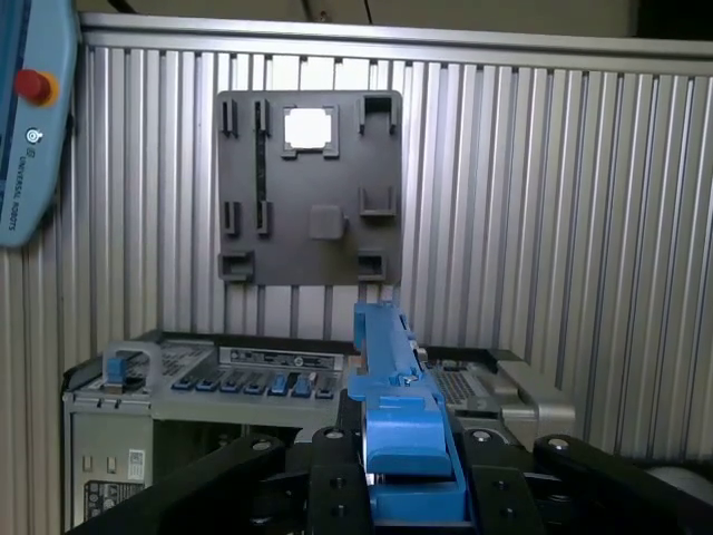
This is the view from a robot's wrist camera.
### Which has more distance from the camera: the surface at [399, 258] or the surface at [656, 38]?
the surface at [656, 38]

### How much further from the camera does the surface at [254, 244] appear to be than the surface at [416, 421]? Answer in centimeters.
about 39.2 centimeters

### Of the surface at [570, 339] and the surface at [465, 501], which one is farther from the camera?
the surface at [570, 339]

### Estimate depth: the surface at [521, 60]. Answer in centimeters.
about 49.4 centimeters

